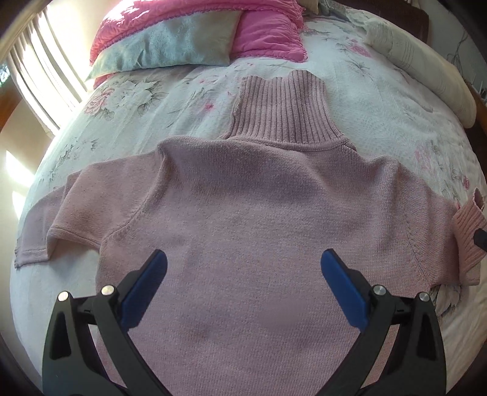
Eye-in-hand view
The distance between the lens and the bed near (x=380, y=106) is 253 mm.
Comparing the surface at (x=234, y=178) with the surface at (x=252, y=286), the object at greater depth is the surface at (x=234, y=178).
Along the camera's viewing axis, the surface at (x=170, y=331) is 160 mm out.
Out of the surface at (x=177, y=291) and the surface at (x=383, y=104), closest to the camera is the surface at (x=177, y=291).
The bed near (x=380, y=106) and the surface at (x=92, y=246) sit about 546 mm from each other.
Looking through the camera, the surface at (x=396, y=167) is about 183 mm away.
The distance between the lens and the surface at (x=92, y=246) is 204 mm.
